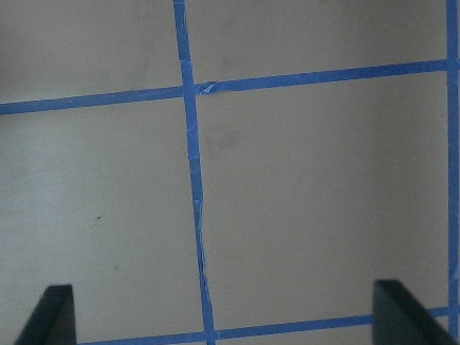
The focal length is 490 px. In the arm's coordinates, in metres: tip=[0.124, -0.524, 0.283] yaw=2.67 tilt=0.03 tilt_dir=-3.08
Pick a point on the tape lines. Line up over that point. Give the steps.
Tape lines: pixel (196, 180)
Going straight down, the gripper lands at: (193, 153)
Offset right in the picture ≈ 0.002 m
Offset up in the picture ≈ -0.026 m
Picture right, in the arm's axes = (cos(yaw), sin(yaw)) = (cos(2.67), sin(2.67)) = (-0.891, 0.454)
Picture up, in the arm's axes = (-sin(yaw), cos(yaw)) = (-0.454, -0.891)
Move = offset right × picture right + offset up × picture up = 0.002 × (-0.891, 0.454) + (-0.026) × (-0.454, -0.891) = (0.010, 0.024) m
Target = tip + move = (0.124, -0.524) + (0.010, 0.024) = (0.134, -0.500) m
Length of the move = √(0.010² + 0.024²) = 0.026 m
Lined up to begin with (within 0.02 m)? 0.026 ≥ 0.02, so no
